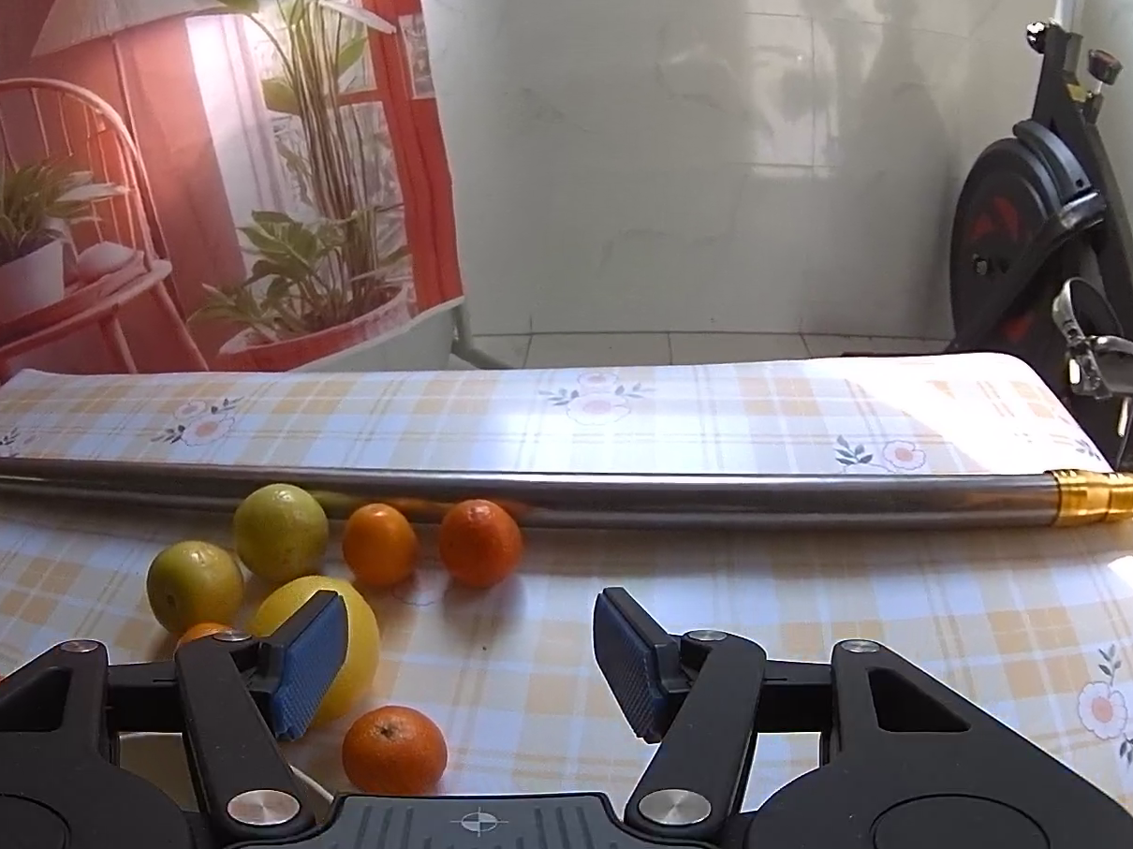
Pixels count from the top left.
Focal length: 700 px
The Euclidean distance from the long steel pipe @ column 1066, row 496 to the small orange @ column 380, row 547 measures fourteen inches.
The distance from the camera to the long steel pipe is ten inches.
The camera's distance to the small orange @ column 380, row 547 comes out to thirteen inches.
